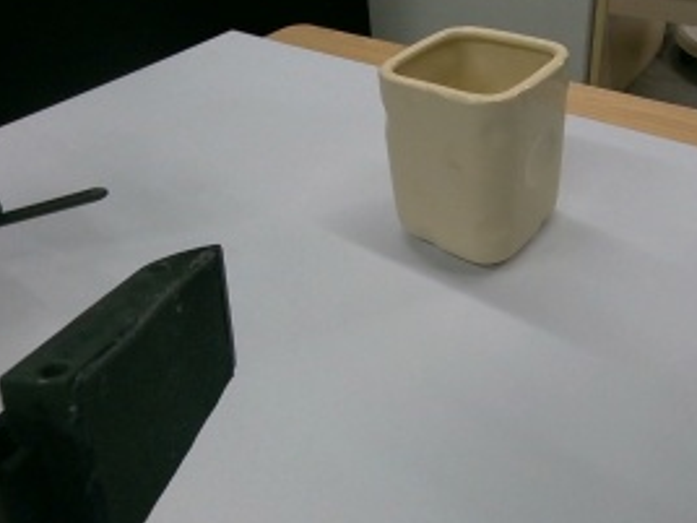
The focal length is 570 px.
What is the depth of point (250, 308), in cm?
31.2
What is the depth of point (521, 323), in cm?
29.0
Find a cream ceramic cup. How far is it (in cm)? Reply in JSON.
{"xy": [492, 157], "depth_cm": 26.9}
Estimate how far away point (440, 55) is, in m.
0.323
